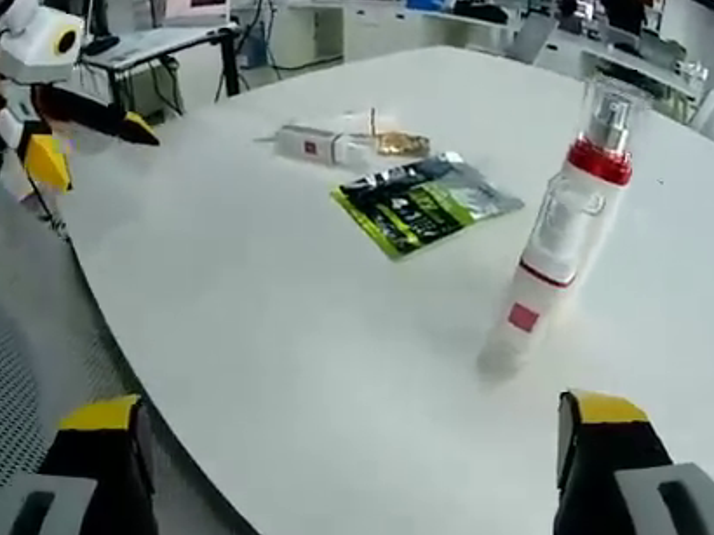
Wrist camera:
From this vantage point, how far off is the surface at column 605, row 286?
Around 0.259 meters.

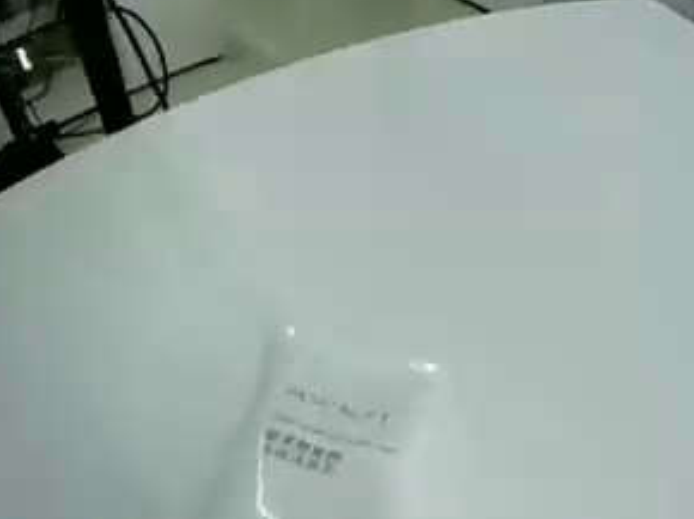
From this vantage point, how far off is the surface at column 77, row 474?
Around 0.139 meters.

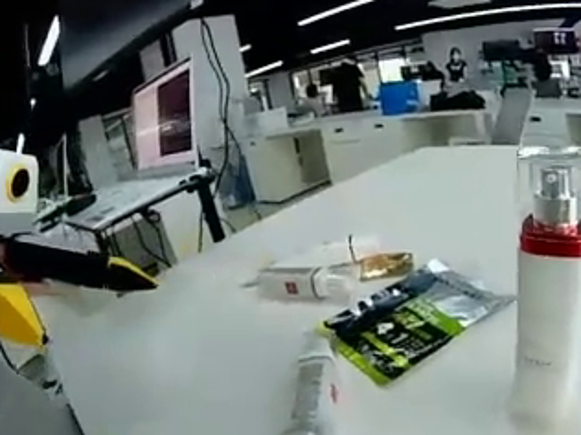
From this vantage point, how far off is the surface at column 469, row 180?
Around 0.732 meters.

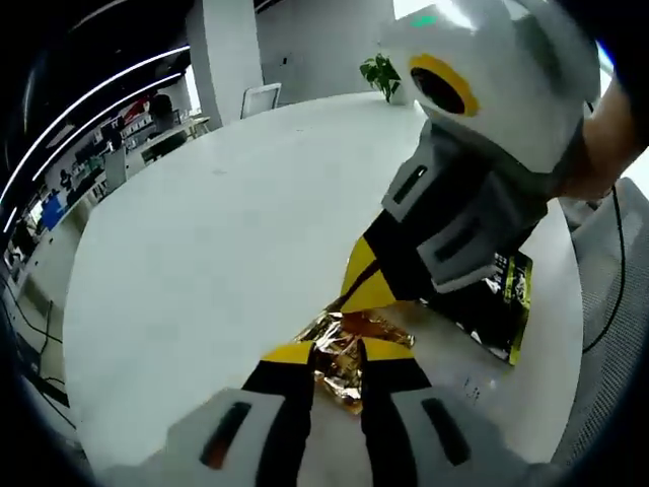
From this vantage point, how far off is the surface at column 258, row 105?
Around 0.990 meters.

